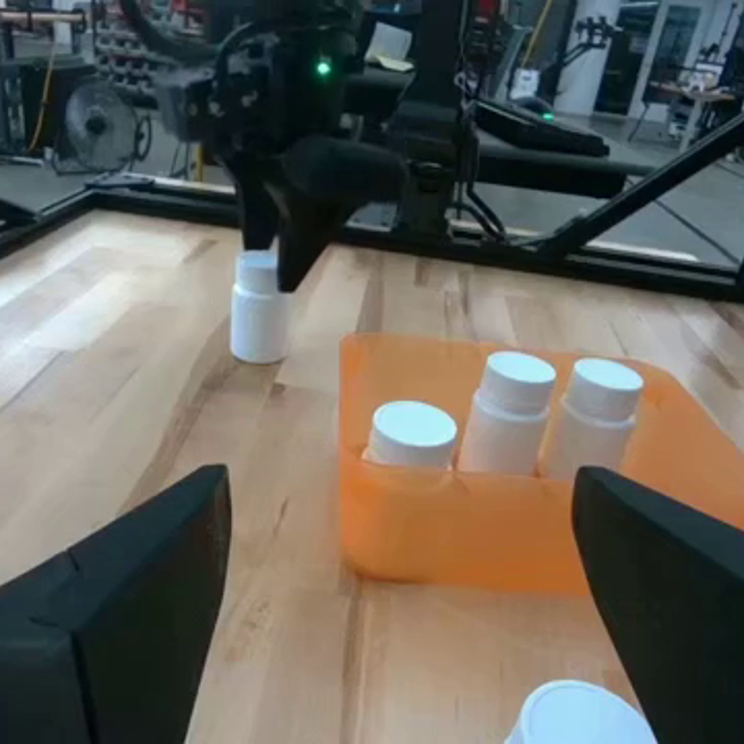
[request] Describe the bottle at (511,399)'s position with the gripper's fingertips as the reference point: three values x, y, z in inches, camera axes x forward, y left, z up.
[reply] 8.9, -2.9, 0.3
